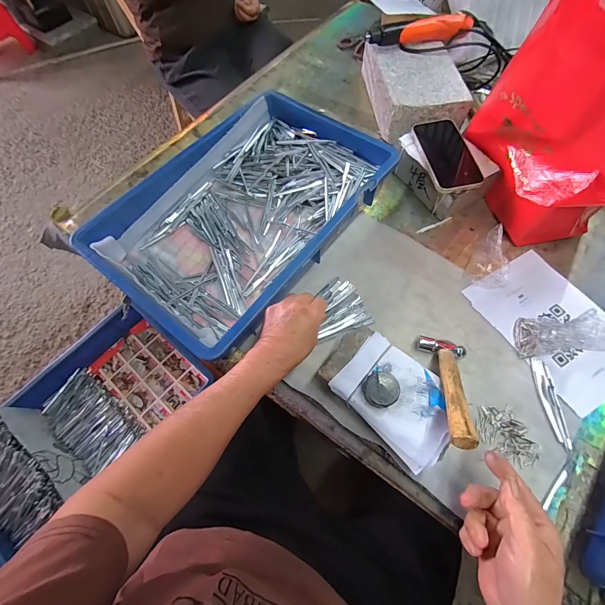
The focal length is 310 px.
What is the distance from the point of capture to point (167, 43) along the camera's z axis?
841 mm

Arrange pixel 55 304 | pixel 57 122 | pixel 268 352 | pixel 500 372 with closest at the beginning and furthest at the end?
pixel 268 352
pixel 500 372
pixel 55 304
pixel 57 122

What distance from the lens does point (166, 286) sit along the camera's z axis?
0.47m

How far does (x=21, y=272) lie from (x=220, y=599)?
50.82 inches

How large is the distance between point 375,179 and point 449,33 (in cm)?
37.4

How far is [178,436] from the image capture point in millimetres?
292

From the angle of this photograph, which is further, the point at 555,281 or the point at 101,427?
the point at 101,427

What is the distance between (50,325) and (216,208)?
33.40 inches

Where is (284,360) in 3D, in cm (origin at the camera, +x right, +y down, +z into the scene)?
(-1.9, 6.5, 35.3)

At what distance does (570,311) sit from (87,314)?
1242mm

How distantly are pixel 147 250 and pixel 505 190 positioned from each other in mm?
567

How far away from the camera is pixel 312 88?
0.66 m

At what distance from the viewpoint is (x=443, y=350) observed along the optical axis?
0.40 meters

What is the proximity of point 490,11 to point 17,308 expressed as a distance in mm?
1477

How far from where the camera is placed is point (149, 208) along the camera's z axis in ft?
1.62

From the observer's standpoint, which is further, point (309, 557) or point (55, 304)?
point (55, 304)

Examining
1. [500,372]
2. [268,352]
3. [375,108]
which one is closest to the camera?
[268,352]

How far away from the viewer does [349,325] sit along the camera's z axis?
0.44 m

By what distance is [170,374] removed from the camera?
69.1cm

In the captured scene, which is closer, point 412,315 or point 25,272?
point 412,315

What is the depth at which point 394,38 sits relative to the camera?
55.5 centimetres

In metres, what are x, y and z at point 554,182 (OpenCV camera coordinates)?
(0.341, -0.163, 0.412)

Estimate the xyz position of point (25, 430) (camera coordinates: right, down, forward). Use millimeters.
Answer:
(-503, 232, 579)
